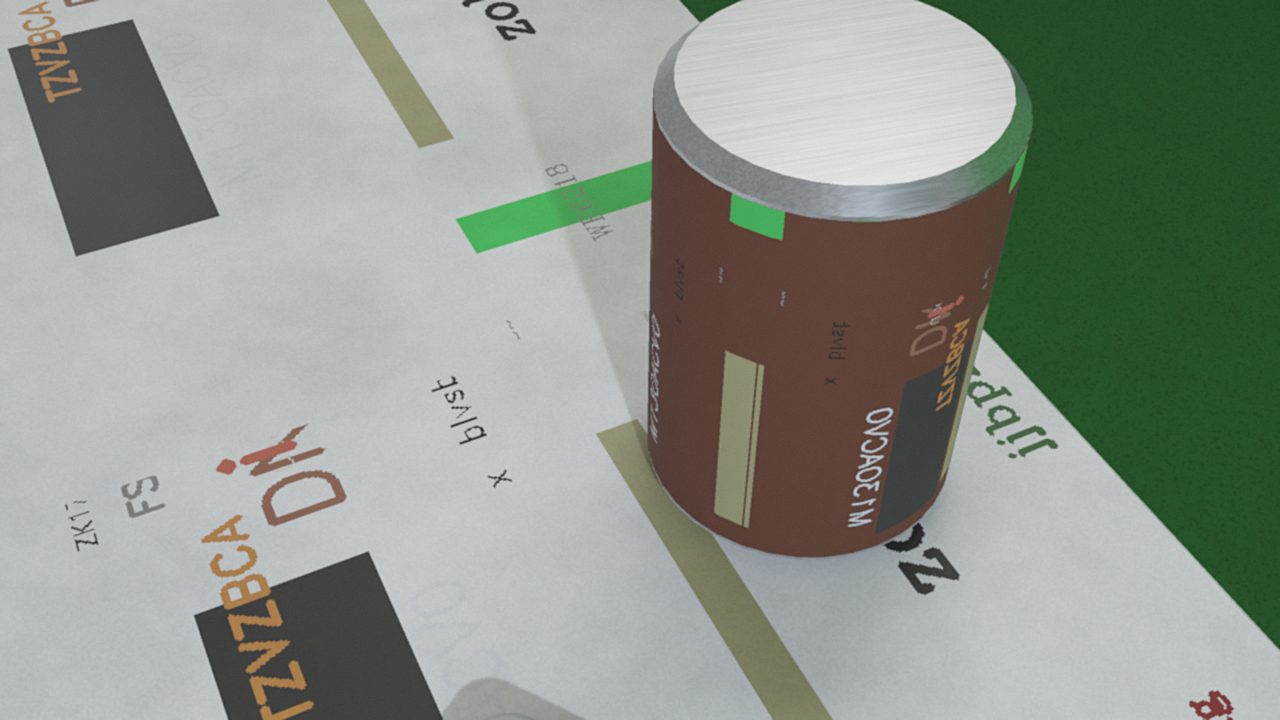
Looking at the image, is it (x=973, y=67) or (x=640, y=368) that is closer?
(x=973, y=67)

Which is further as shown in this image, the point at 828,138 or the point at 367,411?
the point at 367,411

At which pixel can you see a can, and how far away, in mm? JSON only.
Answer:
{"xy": [822, 263], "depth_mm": 270}

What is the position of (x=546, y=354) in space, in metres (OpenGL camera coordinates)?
(-0.025, 0.001, -0.386)

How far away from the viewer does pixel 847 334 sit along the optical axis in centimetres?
28.3

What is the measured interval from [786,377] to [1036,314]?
4.824 feet

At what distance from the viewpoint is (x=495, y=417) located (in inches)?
14.57

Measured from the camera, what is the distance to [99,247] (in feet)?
1.358

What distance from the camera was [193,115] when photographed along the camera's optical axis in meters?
0.458

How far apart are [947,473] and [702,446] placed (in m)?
0.072

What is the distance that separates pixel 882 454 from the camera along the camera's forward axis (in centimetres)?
31.2

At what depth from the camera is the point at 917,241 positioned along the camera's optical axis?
0.880ft

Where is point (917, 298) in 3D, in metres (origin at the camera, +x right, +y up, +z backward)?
(0.053, 0.012, -0.280)

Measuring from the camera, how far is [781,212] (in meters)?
0.264

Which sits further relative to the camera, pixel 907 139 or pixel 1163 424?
pixel 1163 424

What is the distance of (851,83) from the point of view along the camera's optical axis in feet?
0.930

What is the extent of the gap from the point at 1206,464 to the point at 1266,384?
15.2 centimetres
